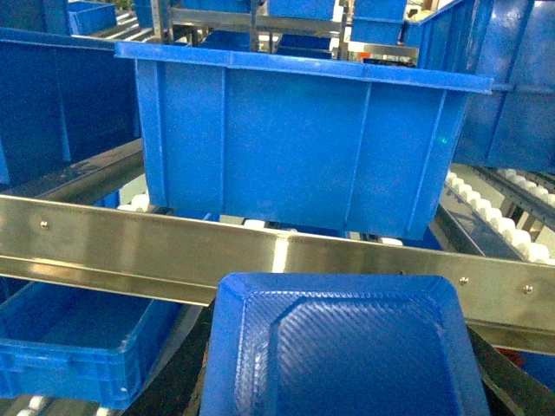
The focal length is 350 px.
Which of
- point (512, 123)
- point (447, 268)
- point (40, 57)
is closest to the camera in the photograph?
point (447, 268)

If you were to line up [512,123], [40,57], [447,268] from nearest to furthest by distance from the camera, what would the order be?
[447,268]
[40,57]
[512,123]

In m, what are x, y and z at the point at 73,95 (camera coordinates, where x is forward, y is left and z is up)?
(0.487, 0.296, 0.169)

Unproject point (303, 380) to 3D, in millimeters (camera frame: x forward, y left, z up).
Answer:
(61, -3, -29)

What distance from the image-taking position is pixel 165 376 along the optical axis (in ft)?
0.218

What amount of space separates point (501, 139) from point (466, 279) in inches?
20.86

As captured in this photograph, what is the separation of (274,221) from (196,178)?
97 millimetres

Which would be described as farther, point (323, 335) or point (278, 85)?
point (278, 85)

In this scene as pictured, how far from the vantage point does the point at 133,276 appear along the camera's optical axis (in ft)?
1.191

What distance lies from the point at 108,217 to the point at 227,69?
7.11 inches

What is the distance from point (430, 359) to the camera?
63mm

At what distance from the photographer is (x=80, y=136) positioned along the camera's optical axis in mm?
503

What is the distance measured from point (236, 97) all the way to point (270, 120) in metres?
0.040

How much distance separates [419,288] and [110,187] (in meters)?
0.476

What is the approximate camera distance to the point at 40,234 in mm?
355

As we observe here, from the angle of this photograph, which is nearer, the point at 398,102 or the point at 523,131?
the point at 398,102

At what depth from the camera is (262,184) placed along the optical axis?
0.374 m

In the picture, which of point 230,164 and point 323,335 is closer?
point 323,335

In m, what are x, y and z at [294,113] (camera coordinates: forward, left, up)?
(0.336, -0.008, 0.098)

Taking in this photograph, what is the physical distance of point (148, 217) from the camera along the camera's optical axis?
0.330 meters

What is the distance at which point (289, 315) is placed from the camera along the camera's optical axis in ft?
0.215

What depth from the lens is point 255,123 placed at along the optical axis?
1.133 feet

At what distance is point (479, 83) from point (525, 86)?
48.6 centimetres
